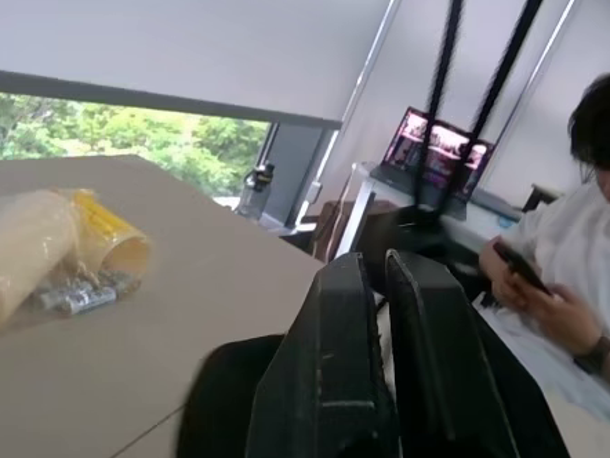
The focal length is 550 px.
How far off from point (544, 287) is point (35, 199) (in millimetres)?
804

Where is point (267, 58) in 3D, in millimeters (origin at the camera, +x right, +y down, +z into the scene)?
(-80, -361, 1151)

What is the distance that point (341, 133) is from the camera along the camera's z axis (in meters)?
1.632

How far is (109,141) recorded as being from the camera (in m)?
1.014

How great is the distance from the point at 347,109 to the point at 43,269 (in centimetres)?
129.1

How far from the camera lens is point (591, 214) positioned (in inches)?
38.79

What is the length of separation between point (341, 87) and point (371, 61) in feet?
0.412

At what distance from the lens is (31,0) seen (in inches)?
27.04

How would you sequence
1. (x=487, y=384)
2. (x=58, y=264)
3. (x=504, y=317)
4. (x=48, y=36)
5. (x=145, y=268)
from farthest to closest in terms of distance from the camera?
(x=504, y=317) → (x=48, y=36) → (x=145, y=268) → (x=58, y=264) → (x=487, y=384)

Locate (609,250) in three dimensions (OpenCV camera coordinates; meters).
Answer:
(0.528, 0.037, 0.921)

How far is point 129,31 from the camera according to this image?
2.735ft

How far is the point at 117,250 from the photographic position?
1.425ft

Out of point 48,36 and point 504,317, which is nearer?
point 48,36

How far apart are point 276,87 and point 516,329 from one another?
725 mm

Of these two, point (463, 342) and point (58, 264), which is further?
point (58, 264)

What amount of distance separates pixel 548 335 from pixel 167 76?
783 millimetres

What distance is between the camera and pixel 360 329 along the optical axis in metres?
0.069

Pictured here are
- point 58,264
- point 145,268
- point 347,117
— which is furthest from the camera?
point 347,117

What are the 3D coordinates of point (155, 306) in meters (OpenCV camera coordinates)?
(-0.126, 0.066, 0.462)

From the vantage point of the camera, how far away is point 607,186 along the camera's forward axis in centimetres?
86.8

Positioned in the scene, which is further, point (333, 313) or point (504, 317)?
point (504, 317)

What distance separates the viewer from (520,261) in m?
0.957

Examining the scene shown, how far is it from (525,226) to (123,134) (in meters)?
0.834
